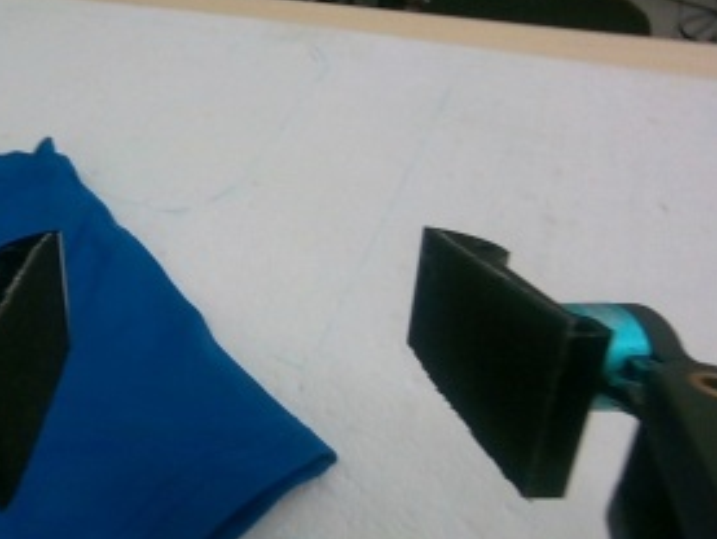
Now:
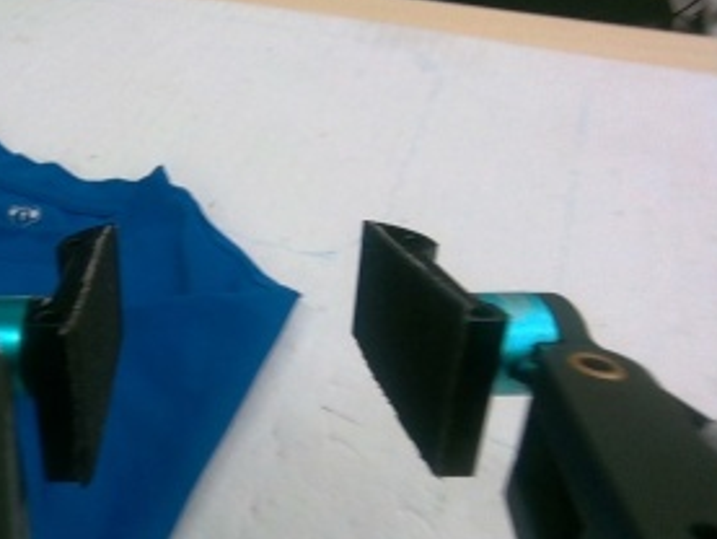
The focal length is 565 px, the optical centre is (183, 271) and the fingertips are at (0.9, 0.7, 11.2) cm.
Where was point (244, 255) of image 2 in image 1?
[107, 211]
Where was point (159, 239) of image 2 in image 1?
[34, 198]
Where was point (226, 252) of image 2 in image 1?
[89, 209]
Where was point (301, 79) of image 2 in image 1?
[204, 69]
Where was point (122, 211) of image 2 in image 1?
[12, 176]
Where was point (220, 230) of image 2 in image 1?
[91, 191]
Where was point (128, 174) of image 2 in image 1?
[26, 147]
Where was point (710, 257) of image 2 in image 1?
[521, 211]
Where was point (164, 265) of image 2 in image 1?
[34, 218]
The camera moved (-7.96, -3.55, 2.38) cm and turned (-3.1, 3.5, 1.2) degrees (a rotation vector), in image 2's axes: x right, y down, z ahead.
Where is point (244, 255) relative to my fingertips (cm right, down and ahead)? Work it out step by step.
Match in image 1: (107, 211)
Lens distortion: small
With the camera's turn undone = (107, 211) rotated by (3.1, -3.5, -1.2) degrees = (69, 181)
Parallax in x = 69 - 244 = -175 px
Pixels from centre = 69 - 183 = -114 px
Depth = (focal length × move right - pixels from centre × move ahead) / parallax = (565 × (-7.96) - (-114) × 2.38) / (-175) = (-4497.4 - (-271.32)) / (-175) = -4226.08 / (-175) = 24.1 cm
Right of the camera = (x - centre x) × depth / focal length = (244 - 183) × 24.1 / 565 = 2.6 cm
Down from the camera = (y - centre y) × depth / focal length = (255 - 271) × 24.1 / 565 = -0.7 cm
From the fingertips = (right, down, depth) - fingertips = (2.6, -0.7, 24.1) - (0.9, 0.7, 11.2) = (1.7, -1.4, 12.9) cm
Between the fingers? no
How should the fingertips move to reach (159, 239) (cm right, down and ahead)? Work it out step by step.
Match in image 1: (34, 198)
Lens distortion: small
With the camera's turn undone = (34, 198) rotated by (3.1, -3.5, -1.2) degrees = (-7, 169)
Parallax in x = -7 - 159 = -166 px
Pixels from centre = -7 - 183 = -190 px
Depth = (focal length × move right - pixels from centre × move ahead) / parallax = (565 × (-7.96) - (-190) × 2.38) / (-166) = (-4497.4 - (-452.2)) / (-166) = -4045.2 / (-166) = 24.4 cm
Right of the camera = (x - centre x) × depth / focal length = (159 - 183) × 24.4 / 565 = -1.0 cm
Down from the camera = (y - centre y) × depth / focal length = (239 - 271) × 24.4 / 565 = -1.4 cm
From the fingertips = (right, down, depth) - fingertips = (-1.0, -1.4, 24.4) - (0.9, 0.7, 11.2) = (-1.9, -2.1, 13.2) cm
Between the fingers? no
